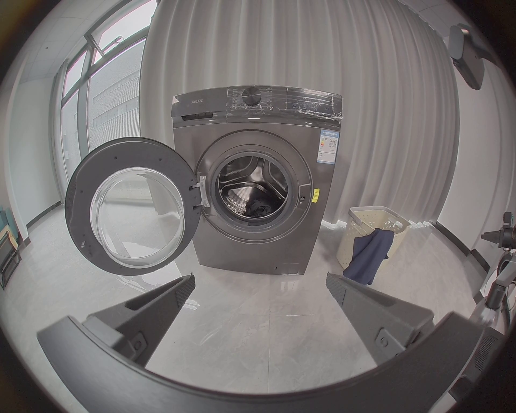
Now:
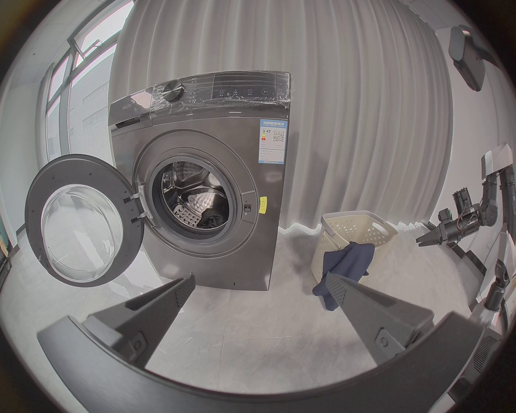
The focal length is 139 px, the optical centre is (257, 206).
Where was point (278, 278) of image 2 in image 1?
[309, 265]
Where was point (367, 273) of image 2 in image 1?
[387, 257]
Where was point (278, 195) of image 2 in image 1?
[327, 188]
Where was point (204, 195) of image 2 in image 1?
[245, 189]
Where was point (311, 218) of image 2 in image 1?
[333, 214]
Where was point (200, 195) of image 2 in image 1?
[240, 189]
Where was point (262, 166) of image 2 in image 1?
[318, 165]
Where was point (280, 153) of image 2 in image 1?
[333, 155]
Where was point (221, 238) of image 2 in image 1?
[274, 224]
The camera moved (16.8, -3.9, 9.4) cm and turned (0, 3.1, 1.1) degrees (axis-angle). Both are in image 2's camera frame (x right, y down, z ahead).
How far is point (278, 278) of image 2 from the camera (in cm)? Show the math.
Match in image 1: (309, 265)
Lens distortion: too large to triangulate
Estimated depth ≈ 70.2 cm
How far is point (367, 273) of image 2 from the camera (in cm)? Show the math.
Match in image 1: (387, 257)
Lens distortion: too large to triangulate
Estimated depth ≈ 46.4 cm
